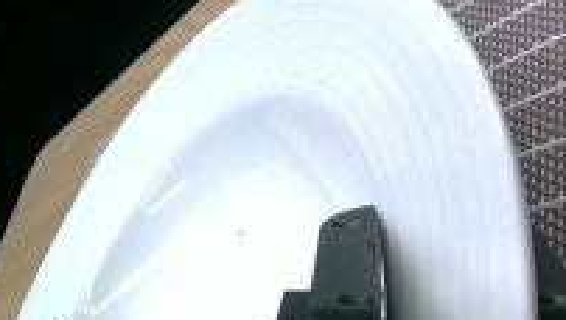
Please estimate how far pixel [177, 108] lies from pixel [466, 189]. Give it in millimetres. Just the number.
137
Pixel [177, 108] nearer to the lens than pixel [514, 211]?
no
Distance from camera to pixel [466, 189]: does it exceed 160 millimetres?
no
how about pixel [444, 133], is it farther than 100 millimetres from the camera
no
